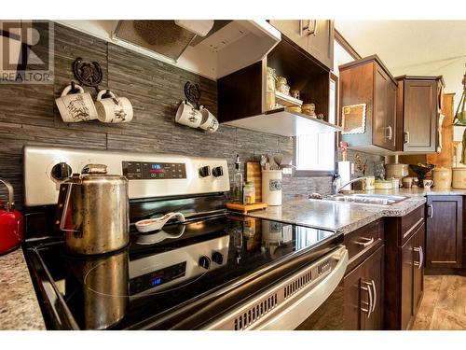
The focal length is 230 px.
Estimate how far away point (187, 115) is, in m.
1.007
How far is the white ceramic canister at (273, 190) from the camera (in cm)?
131.2
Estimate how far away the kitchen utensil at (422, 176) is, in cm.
293.6
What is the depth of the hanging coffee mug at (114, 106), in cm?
78.9
